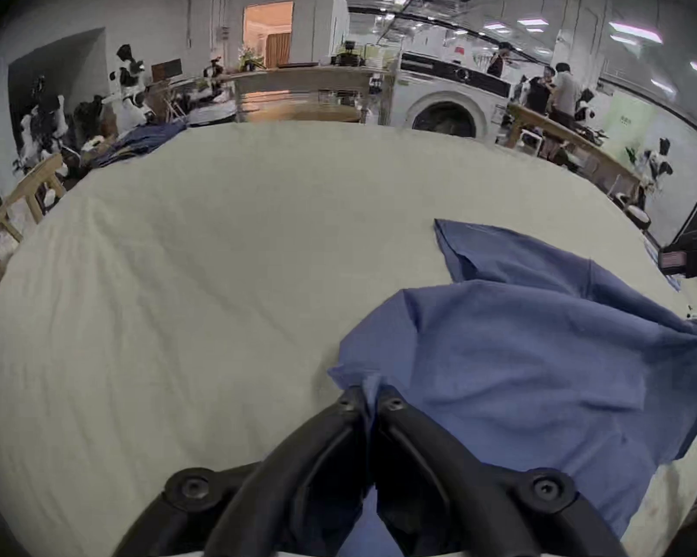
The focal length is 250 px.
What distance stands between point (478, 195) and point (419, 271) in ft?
0.813

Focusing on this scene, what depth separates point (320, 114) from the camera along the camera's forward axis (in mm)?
1267

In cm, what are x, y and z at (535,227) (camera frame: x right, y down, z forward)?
(30.6, -8.6, 32.4)

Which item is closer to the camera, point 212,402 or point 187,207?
point 212,402

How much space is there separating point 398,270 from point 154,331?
23.6cm

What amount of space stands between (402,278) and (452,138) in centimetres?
67.3

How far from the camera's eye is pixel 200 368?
0.158 metres

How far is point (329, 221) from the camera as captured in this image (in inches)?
11.08

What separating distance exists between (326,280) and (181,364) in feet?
0.470

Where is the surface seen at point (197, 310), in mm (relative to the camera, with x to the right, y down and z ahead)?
(-132, 28, 190)

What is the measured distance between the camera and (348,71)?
911mm

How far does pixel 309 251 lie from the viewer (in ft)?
0.807

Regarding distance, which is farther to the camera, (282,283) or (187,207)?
(187,207)

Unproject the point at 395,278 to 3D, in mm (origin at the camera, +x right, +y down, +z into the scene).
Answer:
(44, 0, 228)

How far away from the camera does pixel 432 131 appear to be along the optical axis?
1069mm

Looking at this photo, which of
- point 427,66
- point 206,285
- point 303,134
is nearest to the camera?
point 206,285

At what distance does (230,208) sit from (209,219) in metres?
0.032

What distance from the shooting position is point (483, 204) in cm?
35.0

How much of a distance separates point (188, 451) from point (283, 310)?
134mm

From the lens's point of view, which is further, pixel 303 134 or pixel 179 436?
pixel 303 134

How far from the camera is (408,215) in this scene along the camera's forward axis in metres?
0.303

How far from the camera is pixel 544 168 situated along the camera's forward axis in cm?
62.7

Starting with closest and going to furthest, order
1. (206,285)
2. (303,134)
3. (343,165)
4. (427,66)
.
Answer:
(206,285)
(343,165)
(303,134)
(427,66)
